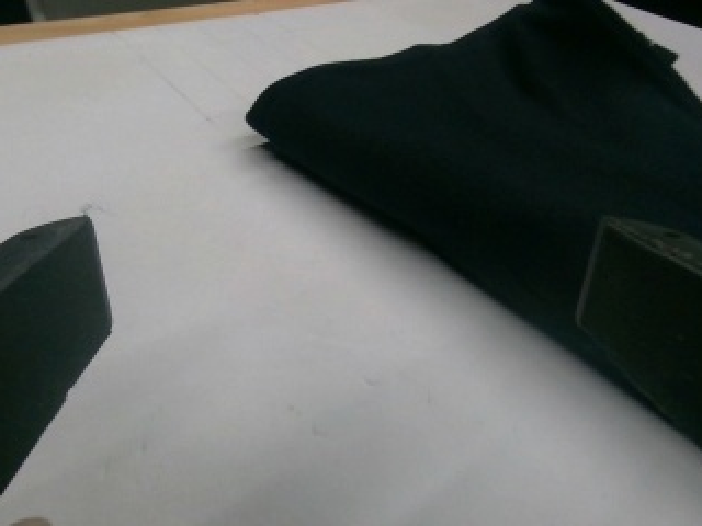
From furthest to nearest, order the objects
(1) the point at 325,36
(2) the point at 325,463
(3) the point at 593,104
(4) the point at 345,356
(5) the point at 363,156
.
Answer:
1. (1) the point at 325,36
2. (3) the point at 593,104
3. (5) the point at 363,156
4. (4) the point at 345,356
5. (2) the point at 325,463

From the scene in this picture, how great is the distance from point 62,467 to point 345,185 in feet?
0.48

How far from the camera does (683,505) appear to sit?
0.433ft

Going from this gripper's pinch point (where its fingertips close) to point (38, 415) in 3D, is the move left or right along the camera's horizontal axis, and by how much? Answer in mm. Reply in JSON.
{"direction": "left", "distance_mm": 42}

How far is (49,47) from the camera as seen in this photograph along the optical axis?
301 millimetres

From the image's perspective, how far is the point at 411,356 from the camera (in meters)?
0.16

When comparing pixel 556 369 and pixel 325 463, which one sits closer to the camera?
pixel 325 463

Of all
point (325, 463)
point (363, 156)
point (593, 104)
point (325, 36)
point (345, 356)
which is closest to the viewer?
point (325, 463)

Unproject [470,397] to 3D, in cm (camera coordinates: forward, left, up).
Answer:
(14.8, -3.6, -4.1)

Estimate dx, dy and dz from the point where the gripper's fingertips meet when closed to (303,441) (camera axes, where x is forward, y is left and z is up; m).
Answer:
(0.024, 0.011, -0.054)

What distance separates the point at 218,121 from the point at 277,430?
0.18 metres

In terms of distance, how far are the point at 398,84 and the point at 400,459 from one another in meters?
0.20

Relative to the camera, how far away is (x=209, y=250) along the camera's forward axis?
0.18m

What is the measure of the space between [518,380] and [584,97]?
0.674 feet

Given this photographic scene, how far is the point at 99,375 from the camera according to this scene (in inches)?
5.41

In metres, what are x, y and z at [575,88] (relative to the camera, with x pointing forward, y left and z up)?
(0.289, -0.132, 0.103)

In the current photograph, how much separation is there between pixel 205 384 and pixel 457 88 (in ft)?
0.70

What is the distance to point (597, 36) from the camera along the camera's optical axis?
0.967ft

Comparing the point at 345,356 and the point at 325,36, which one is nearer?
the point at 345,356

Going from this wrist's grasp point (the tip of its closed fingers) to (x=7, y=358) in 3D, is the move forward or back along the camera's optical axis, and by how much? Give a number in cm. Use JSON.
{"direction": "back", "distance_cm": 4.8}

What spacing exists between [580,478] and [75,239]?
0.449 feet

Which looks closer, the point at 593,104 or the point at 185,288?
the point at 185,288

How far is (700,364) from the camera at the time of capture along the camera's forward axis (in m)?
0.07

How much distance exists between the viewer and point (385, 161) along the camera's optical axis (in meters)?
0.20

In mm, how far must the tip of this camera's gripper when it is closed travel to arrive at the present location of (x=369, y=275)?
77

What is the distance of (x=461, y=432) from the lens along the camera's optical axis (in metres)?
0.14

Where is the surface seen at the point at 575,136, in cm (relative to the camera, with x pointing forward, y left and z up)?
(25.9, -11.9, 6.7)
